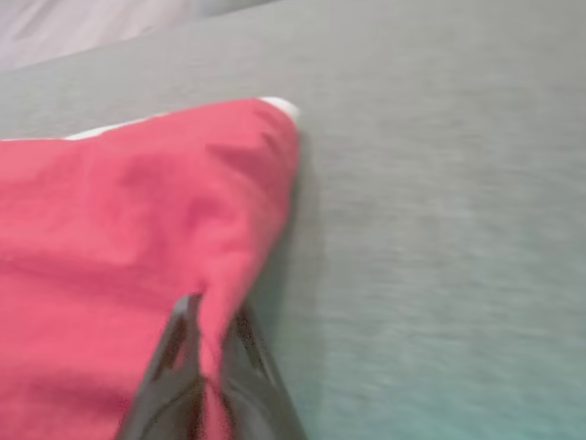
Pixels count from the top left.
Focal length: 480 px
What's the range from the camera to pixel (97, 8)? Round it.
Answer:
150cm
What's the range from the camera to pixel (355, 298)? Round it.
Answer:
11cm
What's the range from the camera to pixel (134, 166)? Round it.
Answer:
12cm
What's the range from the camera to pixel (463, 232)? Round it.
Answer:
12cm
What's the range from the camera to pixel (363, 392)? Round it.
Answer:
10cm
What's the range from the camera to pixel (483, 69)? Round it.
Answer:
16cm
